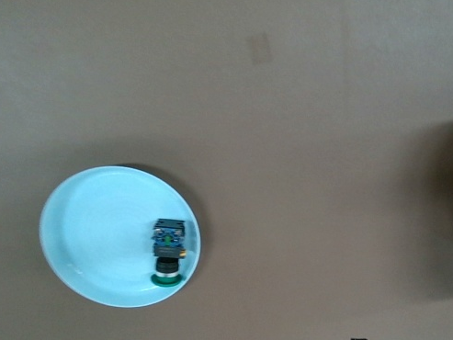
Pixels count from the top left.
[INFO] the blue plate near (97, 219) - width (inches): 7.3
